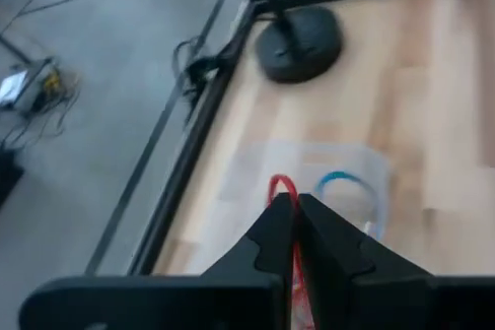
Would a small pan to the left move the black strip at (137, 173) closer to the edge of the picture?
No.

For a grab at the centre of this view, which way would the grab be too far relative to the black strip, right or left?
Right.

